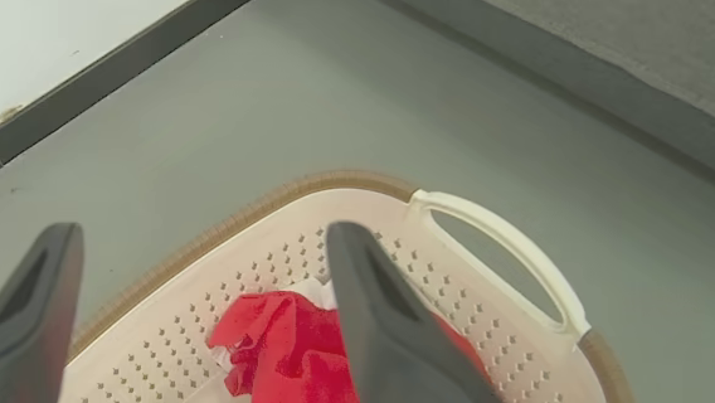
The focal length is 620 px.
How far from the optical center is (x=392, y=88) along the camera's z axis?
24.78 inches

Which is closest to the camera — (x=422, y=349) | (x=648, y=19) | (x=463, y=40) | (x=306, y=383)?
(x=422, y=349)

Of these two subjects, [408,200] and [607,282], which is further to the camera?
[607,282]

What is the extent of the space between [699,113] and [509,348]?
22.0 centimetres

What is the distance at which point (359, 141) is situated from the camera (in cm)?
59.2

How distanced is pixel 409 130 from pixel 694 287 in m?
0.252

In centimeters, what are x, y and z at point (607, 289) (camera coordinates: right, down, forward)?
(18.6, 6.6, 52.8)

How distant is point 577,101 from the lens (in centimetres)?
62.1

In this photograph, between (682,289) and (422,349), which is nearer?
(422,349)

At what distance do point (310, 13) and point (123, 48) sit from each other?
8.49 inches

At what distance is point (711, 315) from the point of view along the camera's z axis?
52.4 centimetres

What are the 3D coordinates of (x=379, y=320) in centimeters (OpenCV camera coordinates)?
(0.3, 1.6, 8.9)

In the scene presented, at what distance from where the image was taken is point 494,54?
2.144 feet

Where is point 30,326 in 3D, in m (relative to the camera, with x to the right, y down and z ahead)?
(-0.043, 0.017, 0.076)

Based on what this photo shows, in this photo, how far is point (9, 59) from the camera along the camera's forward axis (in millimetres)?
493

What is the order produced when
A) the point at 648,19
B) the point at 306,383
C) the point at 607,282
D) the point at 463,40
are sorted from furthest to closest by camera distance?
the point at 463,40
the point at 607,282
the point at 648,19
the point at 306,383

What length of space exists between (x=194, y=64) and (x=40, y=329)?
0.599m

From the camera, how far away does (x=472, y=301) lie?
0.393 metres

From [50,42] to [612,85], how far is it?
0.472 m

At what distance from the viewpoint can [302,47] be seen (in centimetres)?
65.8

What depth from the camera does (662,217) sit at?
0.566 meters

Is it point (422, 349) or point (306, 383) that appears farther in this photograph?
point (306, 383)

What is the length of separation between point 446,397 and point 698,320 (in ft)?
1.653
